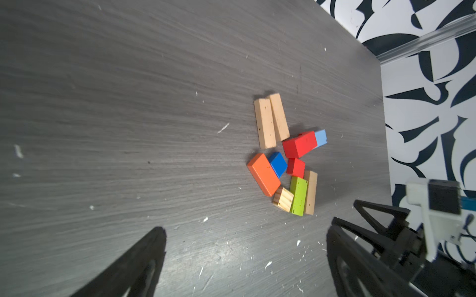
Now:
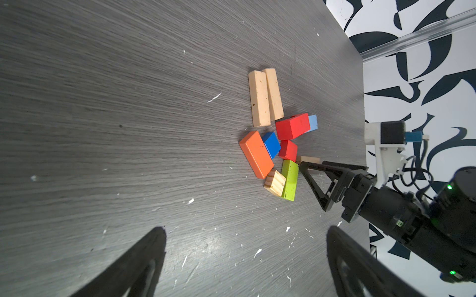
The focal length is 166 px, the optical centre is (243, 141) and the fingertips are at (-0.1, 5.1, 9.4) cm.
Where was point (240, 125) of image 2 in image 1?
[247, 149]
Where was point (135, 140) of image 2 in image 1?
[160, 172]
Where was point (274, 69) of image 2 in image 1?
[278, 94]
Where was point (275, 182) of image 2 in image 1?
[282, 199]
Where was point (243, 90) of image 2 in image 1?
[249, 117]
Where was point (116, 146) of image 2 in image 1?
[146, 178]
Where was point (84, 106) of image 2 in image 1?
[123, 151]
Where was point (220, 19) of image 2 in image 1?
[226, 59]
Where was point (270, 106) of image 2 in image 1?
[276, 129]
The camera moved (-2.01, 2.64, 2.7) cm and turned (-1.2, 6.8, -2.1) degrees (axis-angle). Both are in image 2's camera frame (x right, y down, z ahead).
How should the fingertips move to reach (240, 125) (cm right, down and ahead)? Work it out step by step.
Same point in image 1: (247, 149)
Lens distortion: small, but non-square pixels can throw off triangulation
Depth ≈ 23.4 cm
Right of the camera ≈ -0.4 cm
Down from the camera ≈ -2.1 cm
From the fingertips = (right, down, depth) - fingertips = (-0.4, -2.1, 23.4) - (-0.1, 5.1, 9.4) = (-0.3, -7.2, 14.0) cm
Is that point where the fingertips would close? no
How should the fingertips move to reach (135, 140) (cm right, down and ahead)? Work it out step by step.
Same point in image 1: (160, 172)
Lens distortion: small, but non-square pixels can throw off triangulation
Depth ≈ 15.0 cm
Right of the camera = (x - centre x) × depth / focal length = (135 - 243) × 15.0 / 166 = -9.8 cm
Down from the camera = (y - centre y) × depth / focal length = (140 - 141) × 15.0 / 166 = -0.1 cm
From the fingertips = (right, down, depth) - fingertips = (-9.8, -0.1, 15.0) - (-0.1, 5.1, 9.4) = (-9.7, -5.2, 5.6) cm
Is that point where the fingertips would close? no
